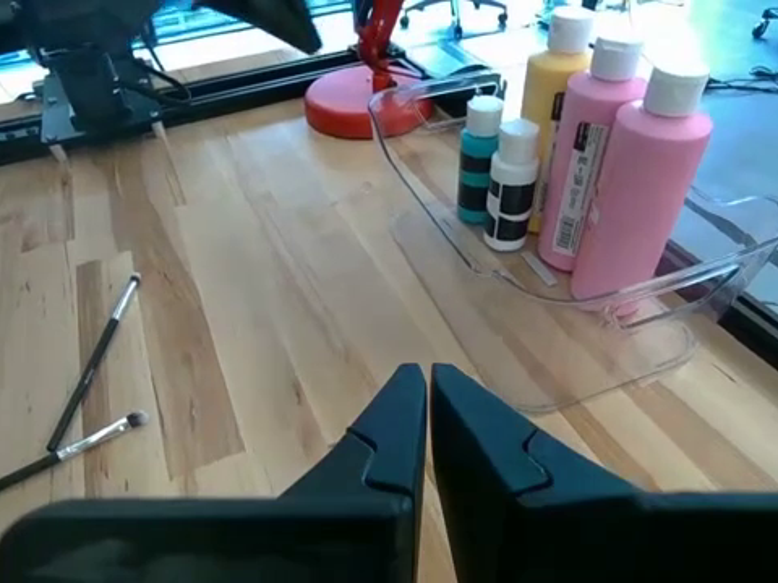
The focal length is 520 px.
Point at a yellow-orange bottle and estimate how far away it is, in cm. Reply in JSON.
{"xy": [561, 62], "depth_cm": 34.7}
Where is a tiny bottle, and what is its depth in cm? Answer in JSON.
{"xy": [514, 161], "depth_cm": 37.4}
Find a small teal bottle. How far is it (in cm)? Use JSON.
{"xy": [478, 143], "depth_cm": 40.0}
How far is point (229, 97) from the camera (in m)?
0.629
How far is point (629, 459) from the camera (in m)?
0.291
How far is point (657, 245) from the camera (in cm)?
33.1
